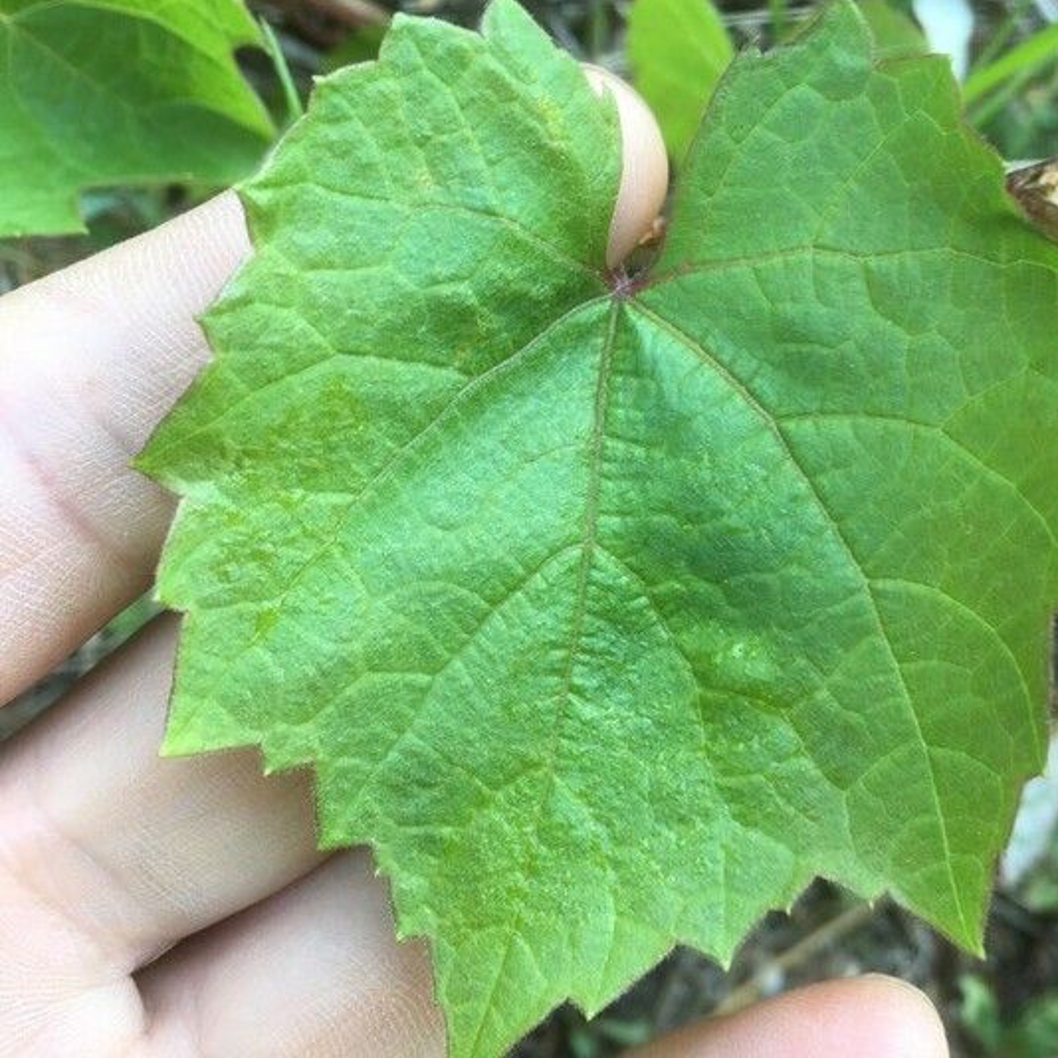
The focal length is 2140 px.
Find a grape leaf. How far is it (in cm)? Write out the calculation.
Position in the image: (634, 504)
Opposite edges: (500, 1051), (745, 52)
Span in pixels = √((745 − 500)² + (1051 − 52)²) = 1029 px
Physical span ≈ 8.9 cm
Distance = focal length × physical span ÷ span in pixels = 2140 × 8.9 ÷ 1029 = 18.5 cm
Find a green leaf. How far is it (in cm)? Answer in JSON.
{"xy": [676, 54], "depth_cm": 22.9}
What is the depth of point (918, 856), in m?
0.18
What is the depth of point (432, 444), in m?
0.18
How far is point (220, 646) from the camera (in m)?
0.18
